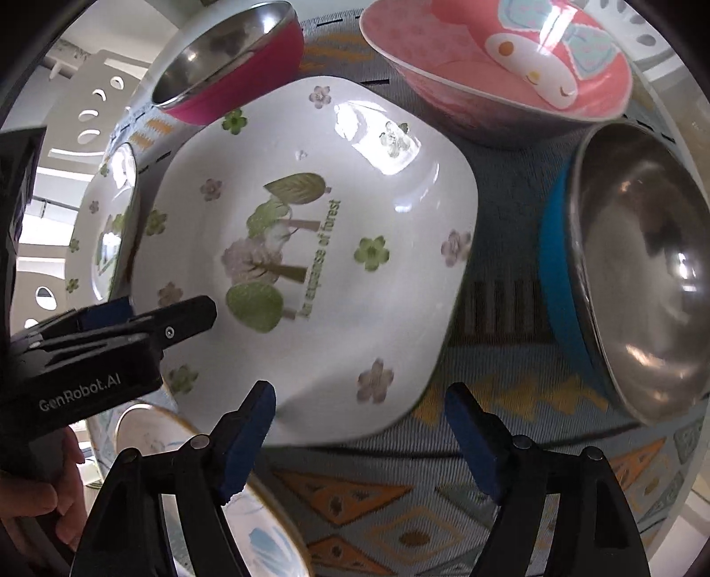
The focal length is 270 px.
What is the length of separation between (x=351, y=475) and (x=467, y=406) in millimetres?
87

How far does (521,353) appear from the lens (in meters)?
0.117

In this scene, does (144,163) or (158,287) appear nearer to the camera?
(158,287)

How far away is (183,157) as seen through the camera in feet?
0.419

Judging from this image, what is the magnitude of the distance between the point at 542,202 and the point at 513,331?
0.243 ft

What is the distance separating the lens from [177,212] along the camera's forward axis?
0.133m

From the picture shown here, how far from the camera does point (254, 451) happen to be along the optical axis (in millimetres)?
86

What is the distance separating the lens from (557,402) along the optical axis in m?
0.111

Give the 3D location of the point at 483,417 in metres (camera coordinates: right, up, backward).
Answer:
(0.044, -0.037, -0.084)

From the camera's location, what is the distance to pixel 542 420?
11.2 centimetres

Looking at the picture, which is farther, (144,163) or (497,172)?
(144,163)

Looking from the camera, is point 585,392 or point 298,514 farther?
point 298,514

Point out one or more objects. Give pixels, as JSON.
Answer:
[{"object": "white plate", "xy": [306, 249]}]

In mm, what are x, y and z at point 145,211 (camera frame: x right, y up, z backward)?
(-171, 82, -160)

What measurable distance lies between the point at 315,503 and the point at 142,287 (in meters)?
0.170

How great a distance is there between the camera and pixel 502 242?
0.397 ft

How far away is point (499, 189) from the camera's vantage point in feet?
0.398

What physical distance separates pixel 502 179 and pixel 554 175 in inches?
1.46
